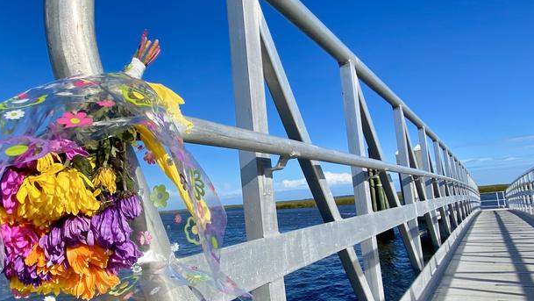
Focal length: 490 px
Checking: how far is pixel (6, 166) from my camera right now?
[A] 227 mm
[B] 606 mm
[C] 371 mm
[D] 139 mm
[B]
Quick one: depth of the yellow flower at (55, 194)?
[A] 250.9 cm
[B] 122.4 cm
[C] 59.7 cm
[C]
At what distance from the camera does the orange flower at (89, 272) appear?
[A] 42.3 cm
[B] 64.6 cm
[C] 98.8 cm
[B]
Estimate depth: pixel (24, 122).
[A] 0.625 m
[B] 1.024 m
[A]
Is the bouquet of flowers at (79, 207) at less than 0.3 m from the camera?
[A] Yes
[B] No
[B]
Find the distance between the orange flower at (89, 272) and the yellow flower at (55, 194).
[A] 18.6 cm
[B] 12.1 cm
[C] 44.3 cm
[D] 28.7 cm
[B]
